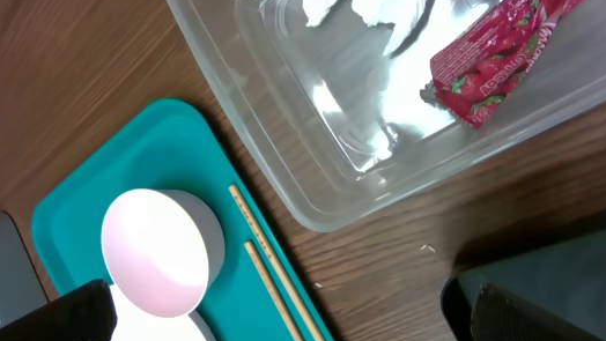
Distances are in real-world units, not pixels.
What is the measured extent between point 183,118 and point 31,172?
25.1 cm

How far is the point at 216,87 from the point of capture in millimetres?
211

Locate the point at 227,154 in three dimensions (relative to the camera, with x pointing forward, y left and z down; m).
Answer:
(0.339, 0.069, -0.015)

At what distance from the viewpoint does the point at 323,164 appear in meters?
0.305

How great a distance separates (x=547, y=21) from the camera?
0.204 metres

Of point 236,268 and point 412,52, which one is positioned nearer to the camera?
point 412,52

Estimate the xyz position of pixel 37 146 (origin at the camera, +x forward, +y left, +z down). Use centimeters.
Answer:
(43.6, 31.8, -2.9)

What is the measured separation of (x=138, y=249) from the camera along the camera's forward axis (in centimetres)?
36.5

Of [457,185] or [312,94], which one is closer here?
[457,185]

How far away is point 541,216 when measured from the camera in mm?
257

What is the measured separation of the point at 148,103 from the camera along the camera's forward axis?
0.363 meters

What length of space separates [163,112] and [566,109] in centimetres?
30.6

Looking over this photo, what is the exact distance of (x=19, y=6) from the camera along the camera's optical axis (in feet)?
1.338

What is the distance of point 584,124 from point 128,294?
1.264 feet

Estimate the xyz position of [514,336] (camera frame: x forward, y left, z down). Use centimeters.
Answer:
(7.9, -4.4, 3.5)

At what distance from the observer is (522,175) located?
0.842 ft

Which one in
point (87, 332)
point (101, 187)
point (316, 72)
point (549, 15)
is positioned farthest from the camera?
point (101, 187)

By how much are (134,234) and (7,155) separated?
0.816ft

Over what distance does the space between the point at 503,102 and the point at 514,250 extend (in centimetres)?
12.1

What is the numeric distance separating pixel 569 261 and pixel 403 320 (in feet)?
0.411

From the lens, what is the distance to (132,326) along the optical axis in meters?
0.412

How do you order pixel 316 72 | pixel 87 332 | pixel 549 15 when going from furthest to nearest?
pixel 316 72 > pixel 549 15 > pixel 87 332

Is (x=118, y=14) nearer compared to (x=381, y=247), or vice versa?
(x=381, y=247)
